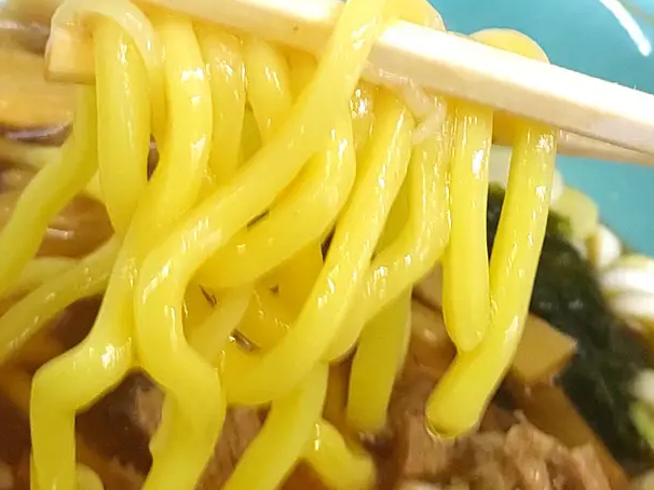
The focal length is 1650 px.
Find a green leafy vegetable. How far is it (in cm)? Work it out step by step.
Location: (591, 337)
Edge pixels: (495, 187), (641, 463)
Apparent size = √((641 − 495)² + (463 − 187)²) = 312 px
Real size ≈ 4.6 cm
Distance = focal length × real size ÷ apparent size = 1650 × 4.6 ÷ 312 = 24.3 cm
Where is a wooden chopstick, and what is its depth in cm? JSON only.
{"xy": [573, 145], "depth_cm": 18.5}
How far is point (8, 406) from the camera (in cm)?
20.9
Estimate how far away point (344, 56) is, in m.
0.17
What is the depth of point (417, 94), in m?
0.17
